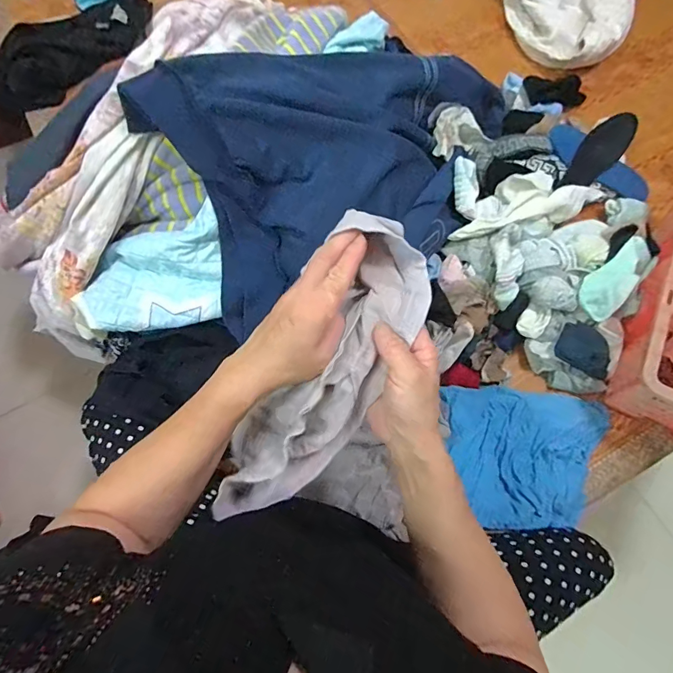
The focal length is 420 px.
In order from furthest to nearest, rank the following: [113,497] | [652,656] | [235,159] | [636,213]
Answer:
[652,656]
[636,213]
[235,159]
[113,497]

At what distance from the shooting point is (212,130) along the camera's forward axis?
558 mm

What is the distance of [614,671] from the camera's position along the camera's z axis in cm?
119.4

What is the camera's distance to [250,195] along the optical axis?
0.617 metres

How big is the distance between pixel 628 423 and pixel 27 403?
140.6 centimetres

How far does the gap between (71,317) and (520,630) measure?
0.744 m

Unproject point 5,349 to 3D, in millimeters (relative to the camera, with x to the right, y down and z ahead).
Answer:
(-901, 34, 1135)

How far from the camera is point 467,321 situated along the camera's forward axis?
0.700 metres

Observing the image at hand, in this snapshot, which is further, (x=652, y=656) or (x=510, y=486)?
(x=652, y=656)

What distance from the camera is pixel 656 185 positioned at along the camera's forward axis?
878mm

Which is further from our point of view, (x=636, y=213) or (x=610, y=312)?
(x=636, y=213)

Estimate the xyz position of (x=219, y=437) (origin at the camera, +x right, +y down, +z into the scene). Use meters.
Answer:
(-0.103, 0.089, 0.367)

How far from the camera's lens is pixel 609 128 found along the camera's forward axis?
0.802 meters

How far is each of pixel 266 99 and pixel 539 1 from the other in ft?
2.838

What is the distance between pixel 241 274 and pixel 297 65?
327 millimetres

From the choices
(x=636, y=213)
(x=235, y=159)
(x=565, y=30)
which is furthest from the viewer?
(x=565, y=30)

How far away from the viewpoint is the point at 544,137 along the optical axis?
2.722 ft

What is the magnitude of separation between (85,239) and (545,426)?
2.528ft

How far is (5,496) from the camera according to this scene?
1.132m

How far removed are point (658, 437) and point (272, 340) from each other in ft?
2.221

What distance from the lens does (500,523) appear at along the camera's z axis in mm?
633

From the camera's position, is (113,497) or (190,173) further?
(190,173)

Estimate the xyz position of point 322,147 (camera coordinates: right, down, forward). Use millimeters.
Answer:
(-21, -287, 634)
